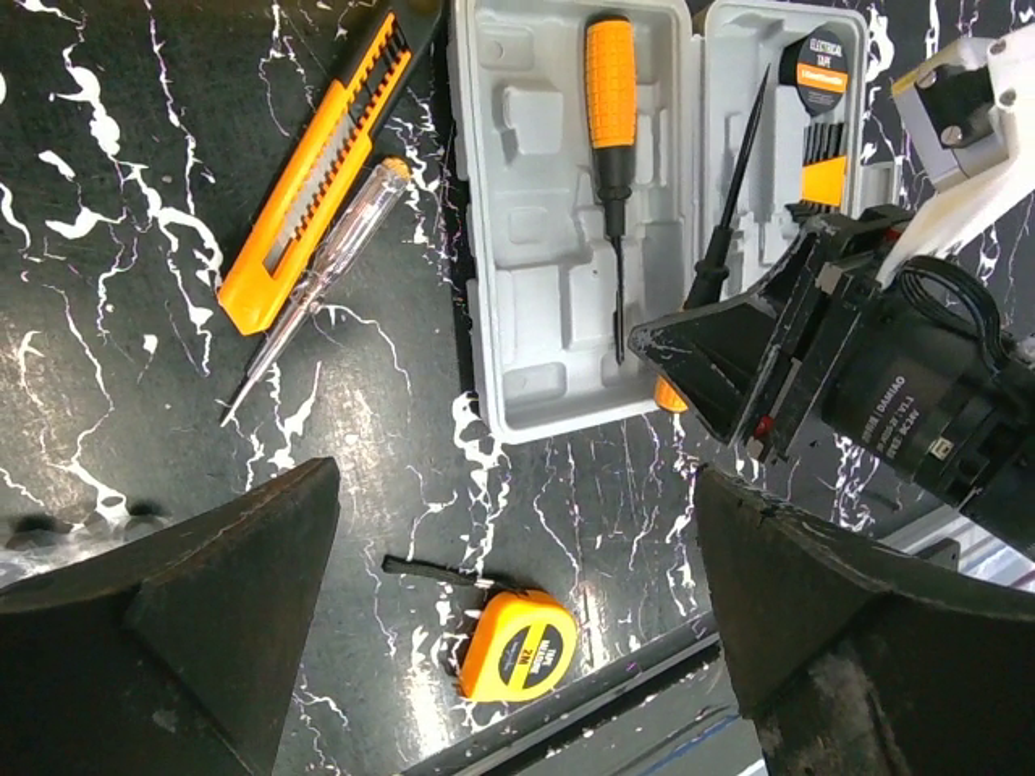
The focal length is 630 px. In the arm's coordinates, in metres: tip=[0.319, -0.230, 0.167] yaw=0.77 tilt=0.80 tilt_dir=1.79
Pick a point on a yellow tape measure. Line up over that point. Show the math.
Yellow tape measure: at (519, 655)
Spot straight below the gripper: (350, 371)
Gap right in the image ≈ 0.080 m
Gap up in the image ≈ -0.159 m
Image right, in the arm's axes = (cos(yaw), sin(yaw)) = (cos(0.77), sin(0.77)) = (0.718, 0.696)
Image up, in the arm's axes = (-sin(yaw), cos(yaw)) = (-0.696, 0.718)
Move = gap right × image right + gap up × image up = 0.080 × (0.718, 0.696) + (-0.159) × (-0.696, 0.718) = (0.168, -0.058) m
Target = tip + move = (0.319, -0.230) + (0.168, -0.058) = (0.487, -0.288) m
Distance to move = √(0.168² + (-0.058)²) = 0.178 m
Lined up before the move (within 0.02 m)? 0.178 ≥ 0.02, so no
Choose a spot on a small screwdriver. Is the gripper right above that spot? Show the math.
Small screwdriver: at (608, 33)
Spot straight below the gripper: (350, 371)
Gap right in the image ≈ 0.114 m
Gap up in the image ≈ 0.151 m
Image right, in the arm's axes = (cos(yaw), sin(yaw)) = (cos(0.77), sin(0.77)) = (0.718, 0.696)
Image up, in the arm's axes = (-sin(yaw), cos(yaw)) = (-0.696, 0.718)
Move = gap right × image right + gap up × image up = 0.114 × (0.718, 0.696) + 0.151 × (-0.696, 0.718) = (-0.023, 0.188) m
Target = tip + move = (0.319, -0.230) + (-0.023, 0.188) = (0.296, -0.042) m
Distance to move = √((-0.023)² + 0.188²) = 0.189 m
Lined up (within 0.02 m)? 0.189 ≥ 0.02, so no
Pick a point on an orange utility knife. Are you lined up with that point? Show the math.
Orange utility knife: at (397, 31)
Spot straight below the gripper: (350, 371)
Gap right in the image ≈ 0.018 m
Gap up in the image ≈ 0.137 m
Image right, in the arm's axes = (cos(yaw), sin(yaw)) = (cos(0.77), sin(0.77)) = (0.718, 0.696)
Image up, in the arm's axes = (-sin(yaw), cos(yaw)) = (-0.696, 0.718)
Move = gap right × image right + gap up × image up = 0.018 × (0.718, 0.696) + 0.137 × (-0.696, 0.718) = (-0.082, 0.111) m
Target = tip + move = (0.319, -0.230) + (-0.082, 0.111) = (0.237, -0.119) m
Distance to move = √((-0.082)² + 0.111²) = 0.138 m
Lined up (within 0.02 m)? 0.138 ≥ 0.02, so no
